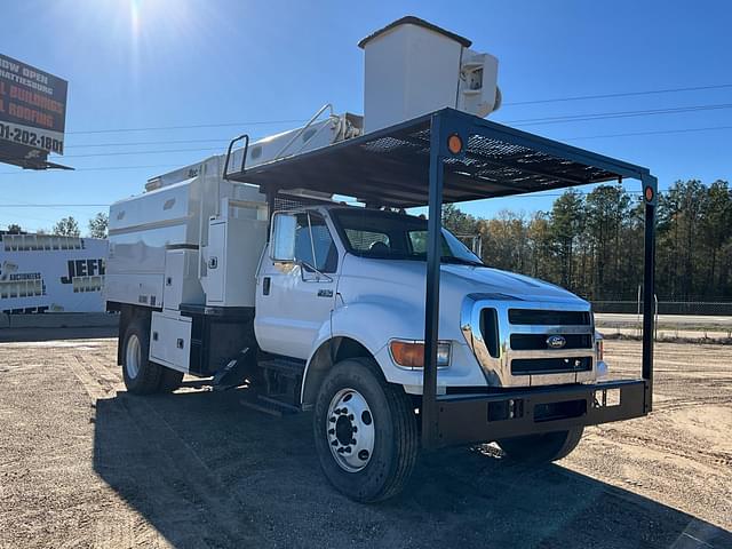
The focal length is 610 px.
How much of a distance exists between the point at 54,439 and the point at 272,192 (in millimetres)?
3479

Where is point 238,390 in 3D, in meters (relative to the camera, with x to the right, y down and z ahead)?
(-1.95, 1.77, 9.36)

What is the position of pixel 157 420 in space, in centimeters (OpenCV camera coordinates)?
(-250, 175, 735)

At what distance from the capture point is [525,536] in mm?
4176

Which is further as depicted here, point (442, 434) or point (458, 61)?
point (458, 61)

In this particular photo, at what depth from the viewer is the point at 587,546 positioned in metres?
4.05

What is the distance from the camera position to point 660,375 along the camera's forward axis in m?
11.9

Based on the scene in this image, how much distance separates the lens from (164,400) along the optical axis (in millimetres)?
8617

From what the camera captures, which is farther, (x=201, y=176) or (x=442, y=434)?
(x=201, y=176)

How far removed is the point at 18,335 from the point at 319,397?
54.9 feet

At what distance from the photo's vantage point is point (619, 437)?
7090mm

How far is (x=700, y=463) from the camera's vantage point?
239 inches

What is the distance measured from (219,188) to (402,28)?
3.24 metres

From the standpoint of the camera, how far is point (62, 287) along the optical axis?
23297 mm

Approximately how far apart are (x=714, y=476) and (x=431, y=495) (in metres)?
2.78

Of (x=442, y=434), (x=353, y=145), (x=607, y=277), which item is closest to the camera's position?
(x=442, y=434)

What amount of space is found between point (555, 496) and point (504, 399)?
1406 millimetres

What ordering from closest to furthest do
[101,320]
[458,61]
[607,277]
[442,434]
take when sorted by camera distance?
[442,434], [458,61], [101,320], [607,277]

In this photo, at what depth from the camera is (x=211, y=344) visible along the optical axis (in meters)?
7.02

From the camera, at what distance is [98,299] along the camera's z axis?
24453 millimetres

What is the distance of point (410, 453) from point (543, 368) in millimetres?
1237

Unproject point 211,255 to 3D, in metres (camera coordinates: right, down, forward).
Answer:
(-1.81, -0.22, 7.16)

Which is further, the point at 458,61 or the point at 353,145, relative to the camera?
the point at 458,61
